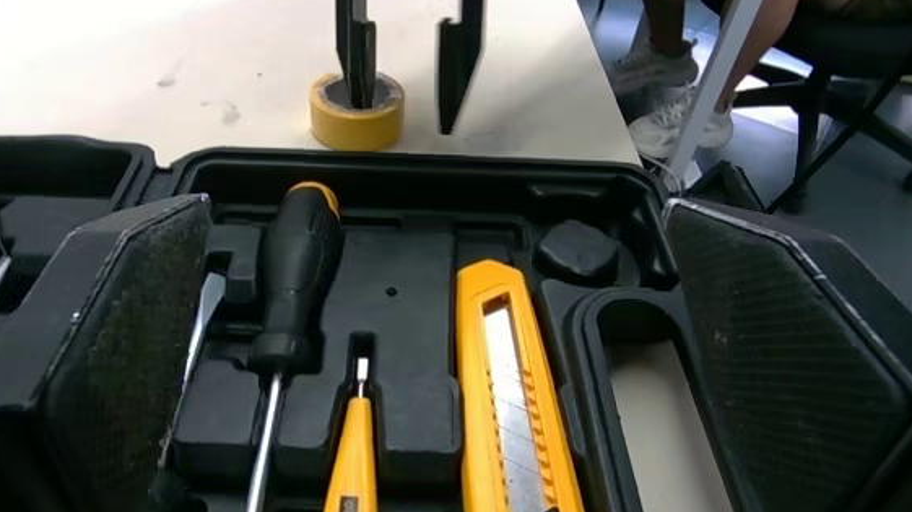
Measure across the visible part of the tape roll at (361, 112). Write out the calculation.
True span ≈ 4.5 cm
Opposite edges: (311, 112), (402, 112)
Span in pixels = 402 − 311 = 91 px
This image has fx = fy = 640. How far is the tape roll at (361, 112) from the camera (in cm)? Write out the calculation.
Distance = focal length × true span ÷ span in pixels = 640 × 4.5 ÷ 91 = 31.6 cm
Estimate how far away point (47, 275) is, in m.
0.07
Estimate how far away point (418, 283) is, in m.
0.22
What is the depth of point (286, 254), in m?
0.22
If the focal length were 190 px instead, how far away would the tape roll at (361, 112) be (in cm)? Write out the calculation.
Distance = focal length × true span ÷ span in pixels = 190 × 4.5 ÷ 91 = 9.4 cm
